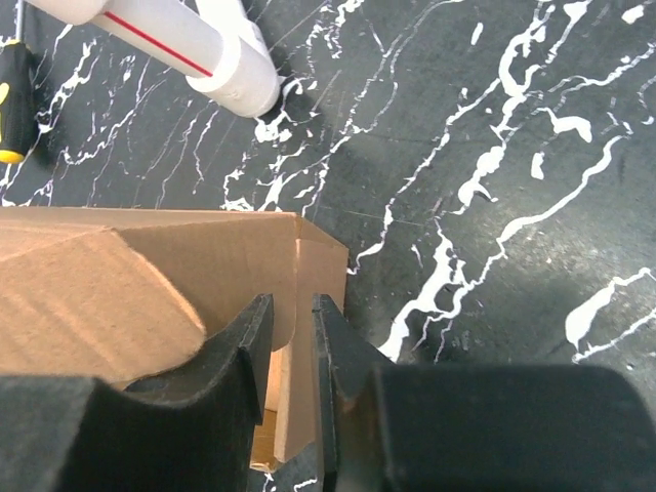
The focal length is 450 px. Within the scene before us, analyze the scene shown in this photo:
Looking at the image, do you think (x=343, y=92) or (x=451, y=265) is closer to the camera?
(x=451, y=265)

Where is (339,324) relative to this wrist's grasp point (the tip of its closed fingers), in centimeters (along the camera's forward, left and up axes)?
(-3.6, -1.6, -0.1)

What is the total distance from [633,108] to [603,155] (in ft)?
0.07

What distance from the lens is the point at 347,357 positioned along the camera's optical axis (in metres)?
0.09

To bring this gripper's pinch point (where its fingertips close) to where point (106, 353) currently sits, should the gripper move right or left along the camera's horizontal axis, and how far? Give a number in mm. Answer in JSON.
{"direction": "left", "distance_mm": 32}

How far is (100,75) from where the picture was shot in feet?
1.07

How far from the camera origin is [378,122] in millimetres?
225

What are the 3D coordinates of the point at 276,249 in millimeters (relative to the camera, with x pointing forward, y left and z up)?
(157, 18, -1)

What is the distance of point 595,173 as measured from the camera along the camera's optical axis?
182mm

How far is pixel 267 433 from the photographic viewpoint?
0.604 ft

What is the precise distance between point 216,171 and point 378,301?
0.418 ft

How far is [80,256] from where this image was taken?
0.09 metres

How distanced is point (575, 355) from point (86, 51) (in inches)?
14.94

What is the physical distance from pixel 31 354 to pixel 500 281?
17.2cm

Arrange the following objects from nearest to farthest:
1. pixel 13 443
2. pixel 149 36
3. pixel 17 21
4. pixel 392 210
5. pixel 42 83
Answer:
1. pixel 13 443
2. pixel 149 36
3. pixel 392 210
4. pixel 42 83
5. pixel 17 21

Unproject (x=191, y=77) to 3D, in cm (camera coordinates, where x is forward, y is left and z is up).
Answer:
(21.0, 6.6, 8.1)

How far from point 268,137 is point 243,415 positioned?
185mm

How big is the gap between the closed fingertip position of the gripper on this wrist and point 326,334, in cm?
4.8

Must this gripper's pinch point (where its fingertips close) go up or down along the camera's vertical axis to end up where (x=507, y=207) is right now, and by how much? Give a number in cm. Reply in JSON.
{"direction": "up", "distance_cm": 3.6}

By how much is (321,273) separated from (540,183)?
100 millimetres

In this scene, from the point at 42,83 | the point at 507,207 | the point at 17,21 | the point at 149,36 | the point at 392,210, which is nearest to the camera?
the point at 149,36

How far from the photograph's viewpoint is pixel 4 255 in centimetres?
8.3

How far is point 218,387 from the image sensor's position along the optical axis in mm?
74

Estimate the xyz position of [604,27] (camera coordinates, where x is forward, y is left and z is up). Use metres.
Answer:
(0.185, -0.113, 0.090)

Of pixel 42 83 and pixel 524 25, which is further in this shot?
pixel 42 83

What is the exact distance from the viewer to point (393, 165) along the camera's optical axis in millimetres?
219

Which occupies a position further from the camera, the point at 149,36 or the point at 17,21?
the point at 17,21
